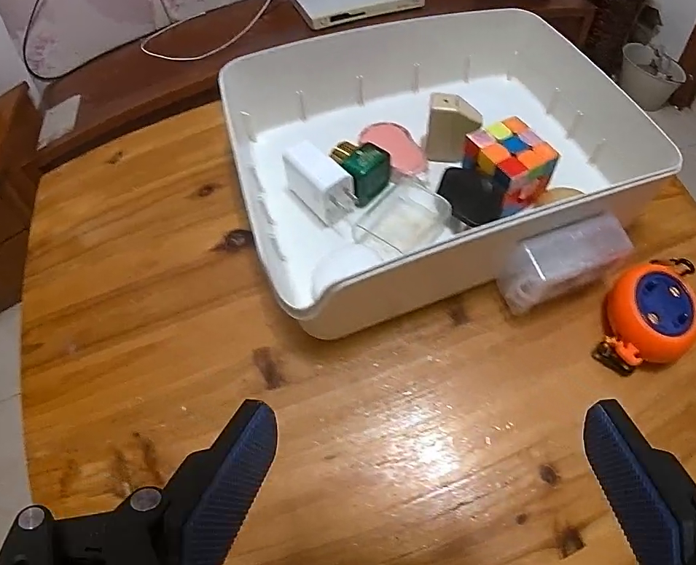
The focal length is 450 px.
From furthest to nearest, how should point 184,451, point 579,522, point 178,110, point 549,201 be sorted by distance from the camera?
point 178,110
point 549,201
point 184,451
point 579,522

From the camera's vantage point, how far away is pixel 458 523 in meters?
0.239

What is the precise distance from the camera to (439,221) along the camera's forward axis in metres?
0.336

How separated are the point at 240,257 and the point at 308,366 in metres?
0.106

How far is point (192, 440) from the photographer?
0.910 ft

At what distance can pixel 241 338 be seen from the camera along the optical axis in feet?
1.020

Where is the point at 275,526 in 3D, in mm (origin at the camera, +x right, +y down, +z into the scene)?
(-50, 149, 247)

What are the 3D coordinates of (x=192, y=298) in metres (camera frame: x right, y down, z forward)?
(-0.120, 0.012, 0.330)

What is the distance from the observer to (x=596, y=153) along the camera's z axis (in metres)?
0.351

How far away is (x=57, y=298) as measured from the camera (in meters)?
0.342

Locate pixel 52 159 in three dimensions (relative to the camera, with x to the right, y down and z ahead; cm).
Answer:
(-78.2, -30.9, 94.7)

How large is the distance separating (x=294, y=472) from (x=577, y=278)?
0.223 m

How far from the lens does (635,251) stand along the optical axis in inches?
12.50

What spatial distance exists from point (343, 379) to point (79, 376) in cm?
21.4

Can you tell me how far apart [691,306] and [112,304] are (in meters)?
0.449

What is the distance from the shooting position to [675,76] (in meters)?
1.181

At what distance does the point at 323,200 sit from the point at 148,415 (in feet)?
0.655

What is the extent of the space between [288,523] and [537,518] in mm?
155

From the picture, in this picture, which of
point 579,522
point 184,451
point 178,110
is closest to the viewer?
point 579,522

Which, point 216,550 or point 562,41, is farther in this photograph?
point 562,41

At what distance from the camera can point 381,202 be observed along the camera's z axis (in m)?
0.352
